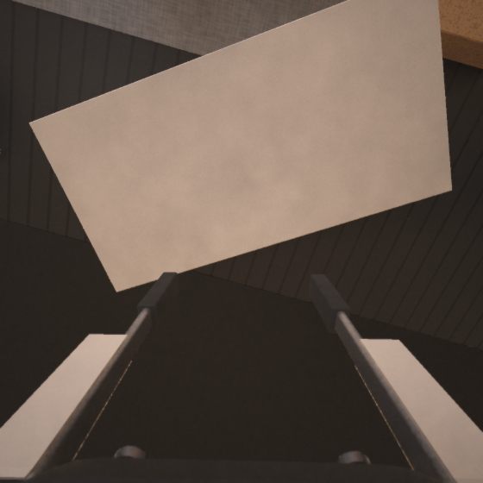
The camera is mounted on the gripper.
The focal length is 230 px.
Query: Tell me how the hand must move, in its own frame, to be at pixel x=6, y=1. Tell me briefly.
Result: It needs 21.5 cm left, 20.7 cm up and 14.0 cm forward.
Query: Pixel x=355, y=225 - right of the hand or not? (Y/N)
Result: Y
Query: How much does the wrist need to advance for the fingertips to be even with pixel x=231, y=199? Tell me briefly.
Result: I'd say 4.5 cm.
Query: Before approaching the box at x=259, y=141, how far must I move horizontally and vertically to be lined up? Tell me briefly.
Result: I'd say 1.0 cm right and 8.0 cm up.
